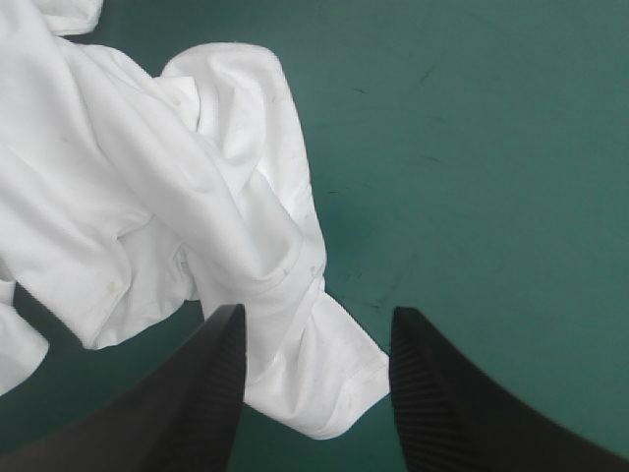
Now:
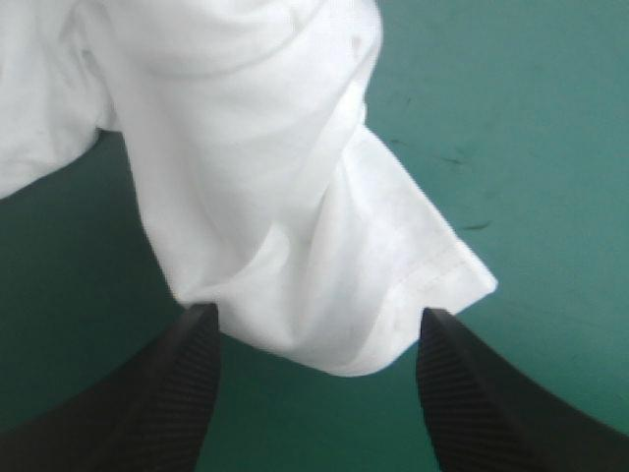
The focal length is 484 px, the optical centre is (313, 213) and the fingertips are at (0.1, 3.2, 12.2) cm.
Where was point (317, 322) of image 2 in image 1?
[303, 402]
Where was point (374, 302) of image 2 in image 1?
[336, 390]
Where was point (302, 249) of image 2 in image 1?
[293, 362]
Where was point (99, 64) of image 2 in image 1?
[190, 269]
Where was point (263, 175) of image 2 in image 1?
[273, 329]
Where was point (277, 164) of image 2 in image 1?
[278, 324]
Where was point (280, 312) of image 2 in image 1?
[283, 398]
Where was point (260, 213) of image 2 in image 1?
[271, 346]
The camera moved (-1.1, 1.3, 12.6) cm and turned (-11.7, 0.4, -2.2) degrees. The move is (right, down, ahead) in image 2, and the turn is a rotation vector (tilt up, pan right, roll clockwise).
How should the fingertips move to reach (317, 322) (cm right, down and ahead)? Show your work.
In image 1: (303, 402)
Lens distortion: small, but the point shifts too little to triangulate reliably
Estimated depth ~ 13.6 cm
Right of the camera = (x - centre x) * depth / focal length = (317 - 313) * 13.6 / 484 = 0.1 cm
Down from the camera = (y - centre y) * depth / focal length = (322 - 213) * 13.6 / 484 = 3.1 cm
Offset = (right, down, depth) - fingertips = (0.1, 3.1, 13.6) - (0.1, 3.2, 12.2) = (0.0, -0.1, 1.4) cm
Between the fingers? maybe
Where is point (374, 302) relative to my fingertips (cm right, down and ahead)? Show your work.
In image 1: (336, 390)
Lens distortion: small
With the camera's turn undone = (336, 390) rotated by (11.7, -0.4, 2.2) degrees = (327, 285)
Parallax in x = 327 - 374 = -47 px
Pixels from centre = 327 - 313 = 14 px
Depth = (focal length * move right - pixels from centre * move ahead) / parallax = (484 * (-1.1) - 14 * 12.6) / (-47) = (-532.4 - 176.4) / (-47) = -708.8 / (-47) = 15.1 cm
Right of the camera = (x - centre x) * depth / focal length = (374 - 313) * 15.1 / 484 = 1.9 cm
Down from the camera = (y - centre y) * depth / focal length = (302 - 213) * 15.1 / 484 = 2.8 cm
Offset = (right, down, depth) - fingertips = (1.9, 2.8, 15.1) - (0.1, 3.2, 12.2) = (1.8, -0.4, 2.9) cm
Between the fingers? no
